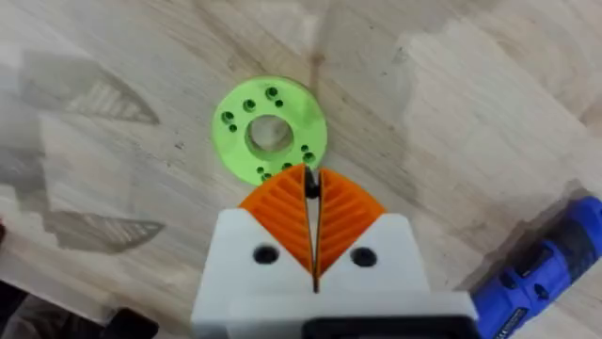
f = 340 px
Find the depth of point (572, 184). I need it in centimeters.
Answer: It's about 29.9 cm away.
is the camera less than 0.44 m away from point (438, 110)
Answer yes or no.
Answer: yes
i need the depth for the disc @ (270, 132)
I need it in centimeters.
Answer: About 27.7 cm from the camera.
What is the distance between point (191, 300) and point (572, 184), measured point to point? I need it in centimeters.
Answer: Close to 37.9 cm.
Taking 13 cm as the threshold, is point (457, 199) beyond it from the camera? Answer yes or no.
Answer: yes
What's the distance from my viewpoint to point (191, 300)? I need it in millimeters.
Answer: Around 360 mm.
